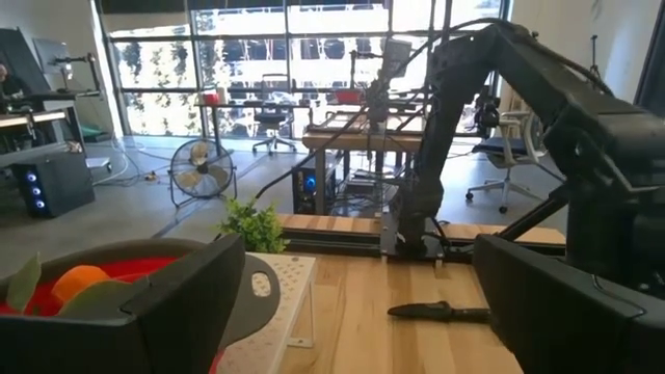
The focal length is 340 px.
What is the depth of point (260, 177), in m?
3.715
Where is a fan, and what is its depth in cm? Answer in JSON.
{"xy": [202, 171], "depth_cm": 310.0}
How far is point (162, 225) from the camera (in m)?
2.695
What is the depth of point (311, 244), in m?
0.717
